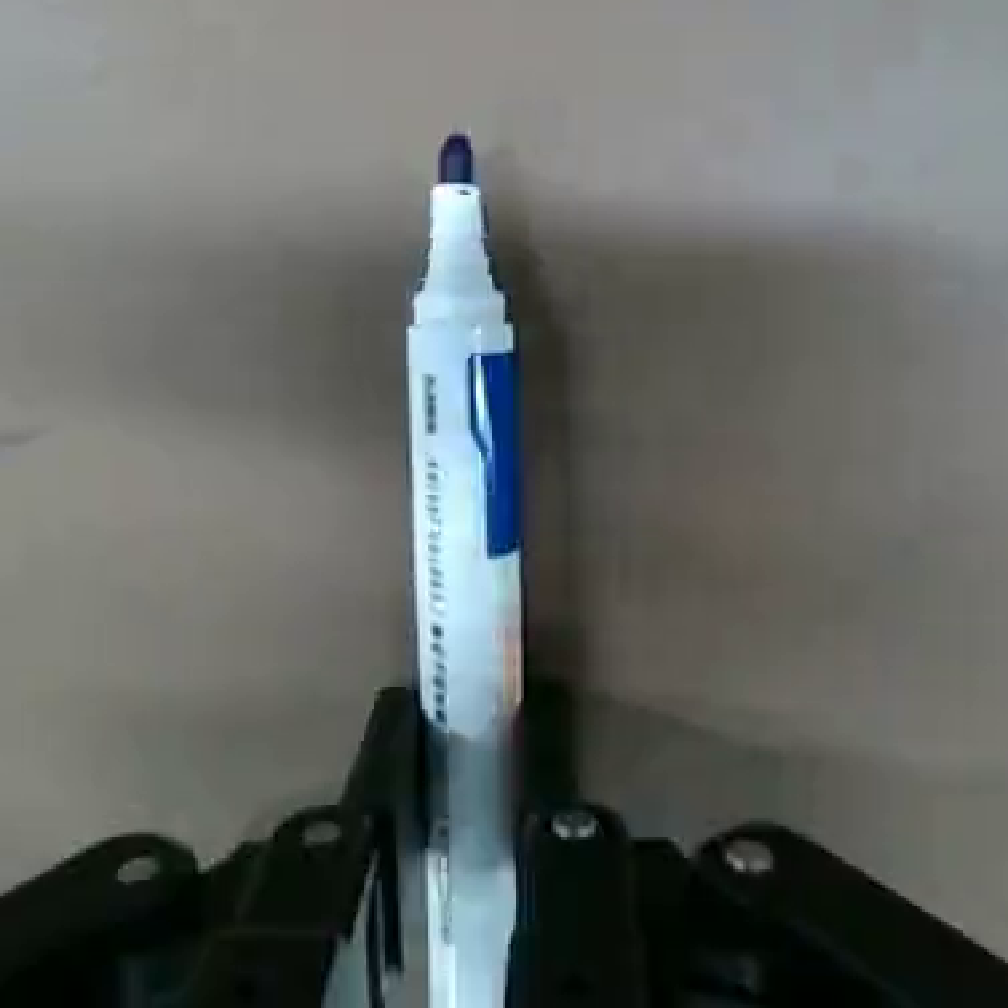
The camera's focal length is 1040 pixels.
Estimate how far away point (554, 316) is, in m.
0.148
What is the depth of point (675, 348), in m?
0.145
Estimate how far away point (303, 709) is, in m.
0.165
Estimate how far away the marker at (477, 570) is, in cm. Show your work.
True size ≈ 1.4 cm
Endpoints: (414, 572), (521, 569)
Apparent size = sqrt((521 - 414)^2 + (572 - 569)^2) = 107 px
Depth = focal length * true size / apparent size = 1040 * 1.4 / 107 = 13.6 cm
